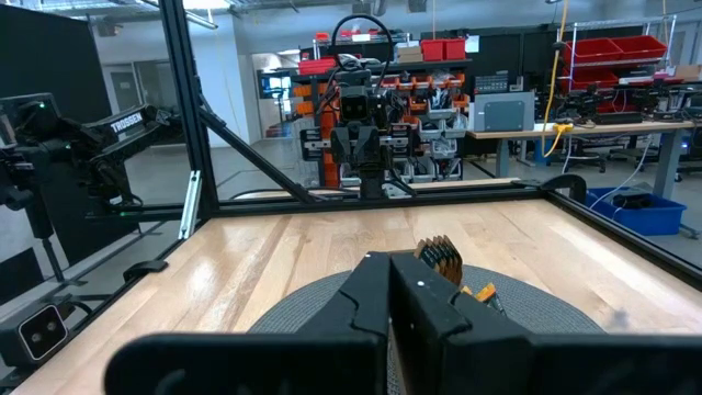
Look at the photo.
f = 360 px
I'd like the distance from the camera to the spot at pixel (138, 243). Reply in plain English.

The spot at pixel (138, 243) appears at a camera distance of 257 centimeters.

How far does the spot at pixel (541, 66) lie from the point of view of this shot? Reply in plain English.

Relative to the camera, the spot at pixel (541, 66) sits at a depth of 313 centimeters.

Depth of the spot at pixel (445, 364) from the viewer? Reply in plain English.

The distance between the lens and the spot at pixel (445, 364) is 6 centimeters.

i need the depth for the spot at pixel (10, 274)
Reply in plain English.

In camera coordinates, the spot at pixel (10, 274) has a depth of 186 centimeters.

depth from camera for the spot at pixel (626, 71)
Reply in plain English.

The z-distance from the camera to the spot at pixel (626, 71) is 250 centimeters.

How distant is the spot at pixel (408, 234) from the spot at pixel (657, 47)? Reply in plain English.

In the real scene, the spot at pixel (657, 47) and the spot at pixel (408, 234) are separated by 291 centimeters, point to point.

